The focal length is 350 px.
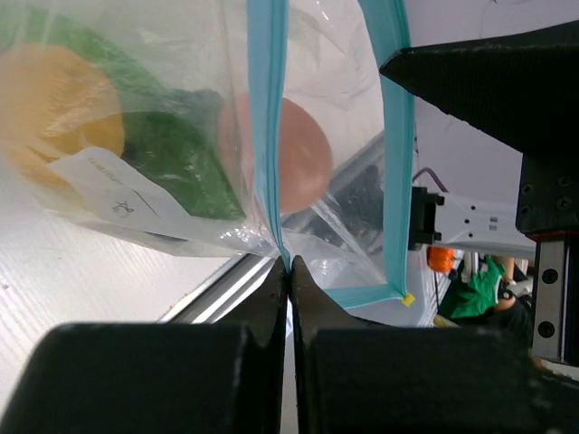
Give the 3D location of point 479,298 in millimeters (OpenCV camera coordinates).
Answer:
(726, 307, 1361)

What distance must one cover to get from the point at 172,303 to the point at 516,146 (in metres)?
0.30

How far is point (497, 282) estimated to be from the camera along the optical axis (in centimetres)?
134.9

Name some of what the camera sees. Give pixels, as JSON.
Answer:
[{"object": "zipper", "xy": [268, 136]}]

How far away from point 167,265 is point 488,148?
2.177ft

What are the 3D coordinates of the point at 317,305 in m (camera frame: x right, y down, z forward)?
(0.006, 0.023, 0.094)

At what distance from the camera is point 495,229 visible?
17.71 inches

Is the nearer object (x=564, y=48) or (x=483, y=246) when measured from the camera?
(x=564, y=48)

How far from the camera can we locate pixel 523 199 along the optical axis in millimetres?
168

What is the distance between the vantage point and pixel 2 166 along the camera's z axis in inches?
8.91

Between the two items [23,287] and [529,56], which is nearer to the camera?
[529,56]

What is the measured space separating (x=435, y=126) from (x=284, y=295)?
2.406ft

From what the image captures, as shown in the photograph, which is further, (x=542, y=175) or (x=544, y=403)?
(x=542, y=175)

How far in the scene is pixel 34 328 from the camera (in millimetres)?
249

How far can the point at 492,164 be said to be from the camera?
719 millimetres

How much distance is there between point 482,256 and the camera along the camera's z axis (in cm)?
140.8

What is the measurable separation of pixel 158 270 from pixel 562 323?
11.55 inches

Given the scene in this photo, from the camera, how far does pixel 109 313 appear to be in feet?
0.95
